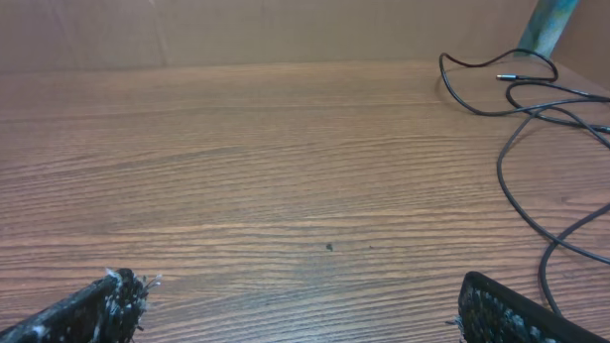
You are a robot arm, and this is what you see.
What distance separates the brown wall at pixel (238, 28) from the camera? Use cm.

About 54.6 centimeters

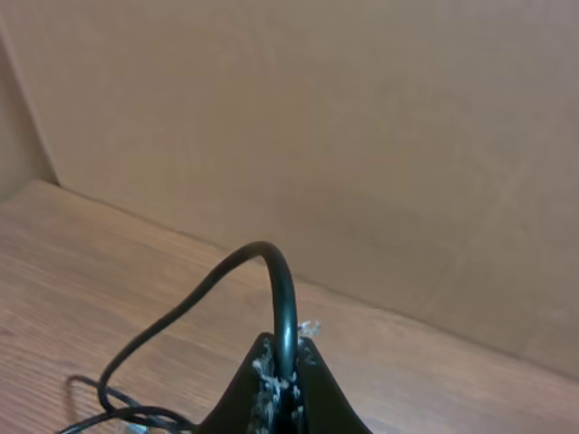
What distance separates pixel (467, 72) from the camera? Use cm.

About 35.2 centimeters

